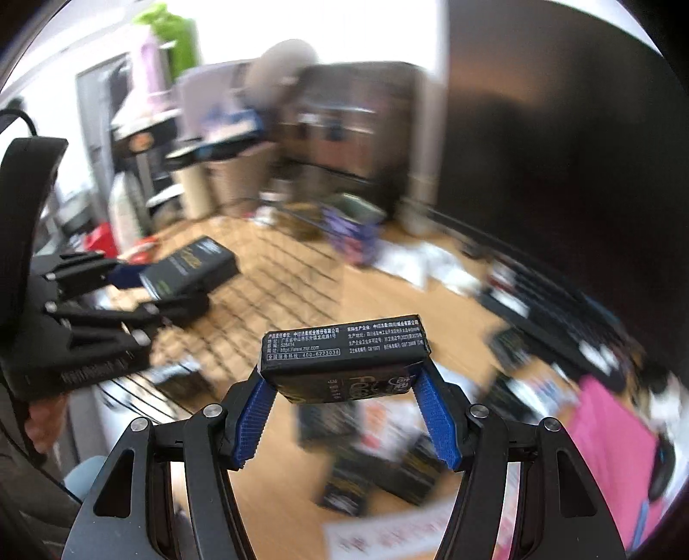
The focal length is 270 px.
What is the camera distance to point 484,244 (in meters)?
0.301

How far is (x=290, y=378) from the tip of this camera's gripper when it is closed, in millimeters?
41

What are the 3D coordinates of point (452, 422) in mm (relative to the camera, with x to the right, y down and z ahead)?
(33, 40, 69)

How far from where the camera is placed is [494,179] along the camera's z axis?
249 mm

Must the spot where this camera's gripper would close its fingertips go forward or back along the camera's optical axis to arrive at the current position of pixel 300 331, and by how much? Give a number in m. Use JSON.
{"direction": "back", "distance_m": 0.029}

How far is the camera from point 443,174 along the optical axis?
11.57 inches

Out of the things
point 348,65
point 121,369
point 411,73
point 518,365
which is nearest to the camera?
point 121,369

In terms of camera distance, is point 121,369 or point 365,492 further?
point 365,492

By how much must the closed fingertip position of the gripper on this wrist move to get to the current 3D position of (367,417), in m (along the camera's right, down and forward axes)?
(0.023, 0.087, 0.107)

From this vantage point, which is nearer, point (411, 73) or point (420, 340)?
point (420, 340)

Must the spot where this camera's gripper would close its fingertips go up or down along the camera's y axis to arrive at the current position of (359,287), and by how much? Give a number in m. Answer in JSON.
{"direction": "up", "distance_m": 0.040}

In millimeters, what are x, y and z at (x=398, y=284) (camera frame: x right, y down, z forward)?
(83, -8, 392)

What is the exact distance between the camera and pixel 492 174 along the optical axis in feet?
0.810

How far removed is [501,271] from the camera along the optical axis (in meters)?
0.366

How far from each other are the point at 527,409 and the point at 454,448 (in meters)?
0.208

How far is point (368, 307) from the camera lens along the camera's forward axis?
0.360 m

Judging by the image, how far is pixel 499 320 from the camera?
0.334m

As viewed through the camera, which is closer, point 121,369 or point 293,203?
point 121,369

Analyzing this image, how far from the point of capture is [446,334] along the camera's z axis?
1.053 ft

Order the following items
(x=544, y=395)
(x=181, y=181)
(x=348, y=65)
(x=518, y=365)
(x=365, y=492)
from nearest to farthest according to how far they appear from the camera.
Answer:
(x=365, y=492), (x=544, y=395), (x=518, y=365), (x=348, y=65), (x=181, y=181)

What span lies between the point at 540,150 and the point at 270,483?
0.424m

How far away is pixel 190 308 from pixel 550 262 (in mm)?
353

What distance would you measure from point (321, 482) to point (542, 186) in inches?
14.56

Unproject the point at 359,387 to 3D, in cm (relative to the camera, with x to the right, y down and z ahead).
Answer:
(0.7, 4.1, 10.6)

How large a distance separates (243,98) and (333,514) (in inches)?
26.47

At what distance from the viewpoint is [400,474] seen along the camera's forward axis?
7.13 inches

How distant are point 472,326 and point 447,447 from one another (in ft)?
0.982
